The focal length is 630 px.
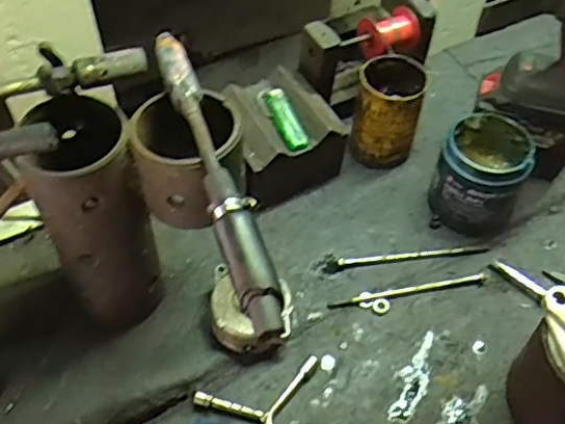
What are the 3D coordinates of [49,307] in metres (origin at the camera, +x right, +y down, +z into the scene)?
(-0.247, 0.100, 0.665)

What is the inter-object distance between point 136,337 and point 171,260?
97 mm

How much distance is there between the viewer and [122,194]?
50.3 cm

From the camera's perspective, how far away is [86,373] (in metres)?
0.61

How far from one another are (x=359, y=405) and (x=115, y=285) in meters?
0.26

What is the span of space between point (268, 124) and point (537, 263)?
333mm

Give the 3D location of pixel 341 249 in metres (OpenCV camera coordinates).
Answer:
(0.065, 0.042, 0.703)

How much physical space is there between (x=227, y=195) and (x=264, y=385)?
0.824ft

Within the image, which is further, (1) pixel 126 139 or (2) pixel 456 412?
(2) pixel 456 412

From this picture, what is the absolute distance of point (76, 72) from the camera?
0.50m

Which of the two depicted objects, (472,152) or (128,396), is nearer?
(128,396)

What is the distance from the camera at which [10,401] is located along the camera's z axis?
1.936ft

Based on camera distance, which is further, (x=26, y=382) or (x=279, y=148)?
(x=279, y=148)

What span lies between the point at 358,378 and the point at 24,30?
53.0 centimetres

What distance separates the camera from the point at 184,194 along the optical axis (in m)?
0.49

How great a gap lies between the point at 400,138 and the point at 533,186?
0.573 feet

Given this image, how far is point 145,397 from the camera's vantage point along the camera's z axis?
60.2 cm

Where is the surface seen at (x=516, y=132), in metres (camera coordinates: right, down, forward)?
(0.255, -0.087, 0.693)

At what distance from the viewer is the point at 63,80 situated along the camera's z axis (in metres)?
0.49

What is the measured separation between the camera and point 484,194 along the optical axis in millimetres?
663

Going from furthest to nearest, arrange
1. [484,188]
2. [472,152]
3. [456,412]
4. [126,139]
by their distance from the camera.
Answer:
[472,152], [484,188], [456,412], [126,139]

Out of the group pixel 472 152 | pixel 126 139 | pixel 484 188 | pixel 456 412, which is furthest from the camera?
pixel 472 152

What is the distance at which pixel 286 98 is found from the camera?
28.30 inches
